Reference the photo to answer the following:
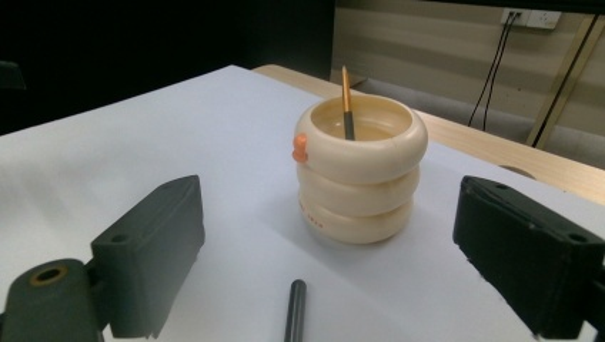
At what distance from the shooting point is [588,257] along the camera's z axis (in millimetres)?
60

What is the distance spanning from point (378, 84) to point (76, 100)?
1.544 m

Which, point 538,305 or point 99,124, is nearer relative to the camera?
point 538,305

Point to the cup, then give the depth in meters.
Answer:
(357,170), 0.209 meters

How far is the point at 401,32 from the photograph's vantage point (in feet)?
4.769

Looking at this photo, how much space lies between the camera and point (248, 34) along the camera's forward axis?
1.343 metres

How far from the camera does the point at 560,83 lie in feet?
3.799

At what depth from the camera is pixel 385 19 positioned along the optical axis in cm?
147.7

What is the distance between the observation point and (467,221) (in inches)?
3.53

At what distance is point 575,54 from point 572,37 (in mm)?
62

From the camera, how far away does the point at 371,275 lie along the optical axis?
0.238 meters

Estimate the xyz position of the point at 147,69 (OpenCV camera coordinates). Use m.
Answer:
(-0.553, -0.362, 1.104)

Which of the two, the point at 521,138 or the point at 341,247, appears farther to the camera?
the point at 521,138

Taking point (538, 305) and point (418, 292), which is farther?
point (418, 292)

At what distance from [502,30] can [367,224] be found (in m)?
1.325

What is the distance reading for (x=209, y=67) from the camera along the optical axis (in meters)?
1.282

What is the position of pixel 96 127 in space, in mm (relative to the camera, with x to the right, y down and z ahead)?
(-304, -63, 455)

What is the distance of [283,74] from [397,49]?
3.491 ft
